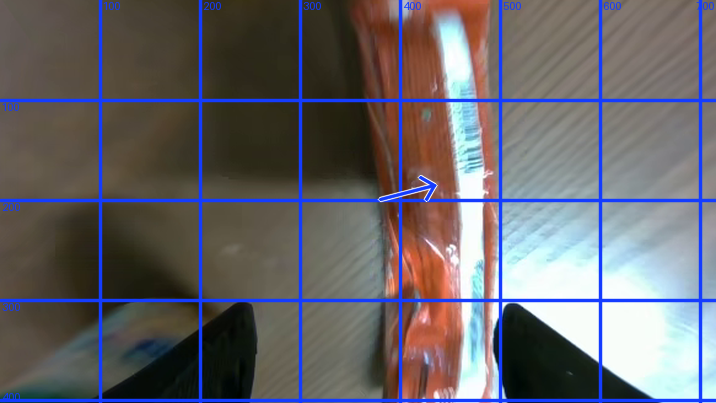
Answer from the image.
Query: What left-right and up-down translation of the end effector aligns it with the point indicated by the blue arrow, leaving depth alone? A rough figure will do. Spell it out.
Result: two centimetres right / two centimetres up
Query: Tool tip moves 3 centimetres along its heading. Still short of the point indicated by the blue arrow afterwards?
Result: yep
